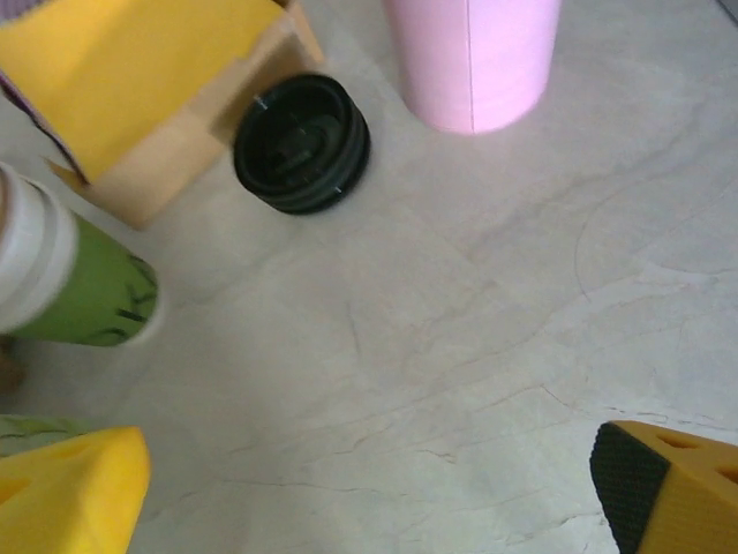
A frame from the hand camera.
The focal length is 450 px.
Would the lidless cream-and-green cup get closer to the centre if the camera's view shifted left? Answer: Yes
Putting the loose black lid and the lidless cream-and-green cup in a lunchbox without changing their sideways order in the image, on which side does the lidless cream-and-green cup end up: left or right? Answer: Left
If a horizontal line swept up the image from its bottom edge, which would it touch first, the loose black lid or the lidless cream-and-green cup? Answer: The lidless cream-and-green cup
